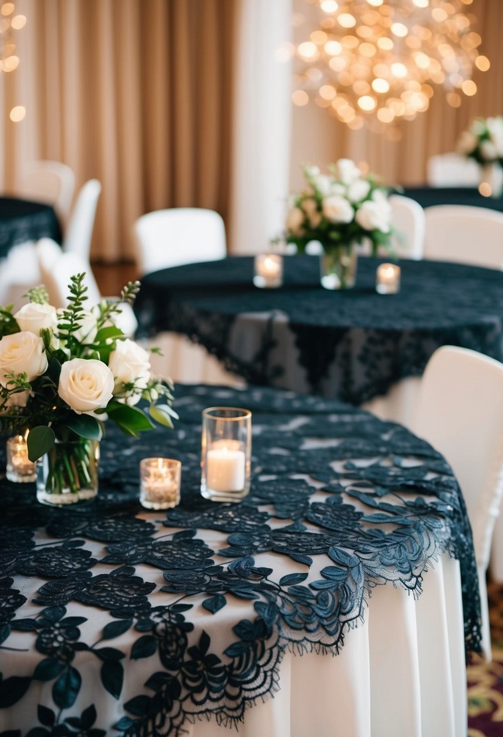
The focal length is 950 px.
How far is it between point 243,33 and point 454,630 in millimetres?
7134

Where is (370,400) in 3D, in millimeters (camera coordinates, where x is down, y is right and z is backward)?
(101, 378, -3020)

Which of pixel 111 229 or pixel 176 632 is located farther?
pixel 111 229

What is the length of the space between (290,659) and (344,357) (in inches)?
66.6

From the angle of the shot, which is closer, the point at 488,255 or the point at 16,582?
the point at 16,582

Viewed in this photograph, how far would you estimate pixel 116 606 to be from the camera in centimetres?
130

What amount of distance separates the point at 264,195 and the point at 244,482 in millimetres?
6710

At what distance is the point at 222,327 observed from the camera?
3131 millimetres

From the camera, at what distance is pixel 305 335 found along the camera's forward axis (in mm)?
3002

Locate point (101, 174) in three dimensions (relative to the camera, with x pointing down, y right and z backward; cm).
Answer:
(-176, -136, -862)

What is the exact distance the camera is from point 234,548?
1481 millimetres

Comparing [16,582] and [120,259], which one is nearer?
[16,582]

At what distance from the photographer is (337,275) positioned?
3516 mm

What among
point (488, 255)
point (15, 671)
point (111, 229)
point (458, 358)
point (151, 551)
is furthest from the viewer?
point (111, 229)

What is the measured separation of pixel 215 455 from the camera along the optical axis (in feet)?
5.49

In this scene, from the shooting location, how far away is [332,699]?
1394 mm

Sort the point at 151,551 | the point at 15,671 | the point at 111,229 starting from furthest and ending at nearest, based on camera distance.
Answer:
the point at 111,229, the point at 151,551, the point at 15,671

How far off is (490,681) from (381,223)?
1564mm

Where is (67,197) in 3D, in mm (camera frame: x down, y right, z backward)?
(-1080, -1160, -5998)

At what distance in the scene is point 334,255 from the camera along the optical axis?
348 cm

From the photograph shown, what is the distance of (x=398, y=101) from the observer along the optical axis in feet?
22.3

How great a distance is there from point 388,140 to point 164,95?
2.39m

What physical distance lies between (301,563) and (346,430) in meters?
0.69
